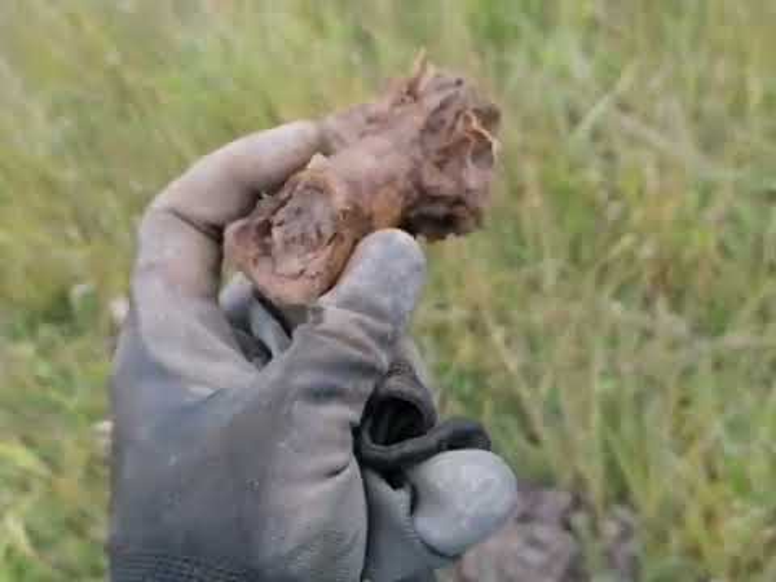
Q1. distance camera the rust-colored debris at (374, 185)
(in inches) Just the number.
A1. 19.4

Q2. distance camera the surface at (351, 120)
(in inches) Just the number.
A2. 20.3

Q3. distance camera the surface at (728, 450)
(in inches) Just the number.
A3. 24.7

Q4. distance camera the surface at (270, 332)
(in inches) Just the number.
A4. 20.6

Q5. distance camera the surface at (231, 375)
(in inches) Just the number.
A5. 19.8

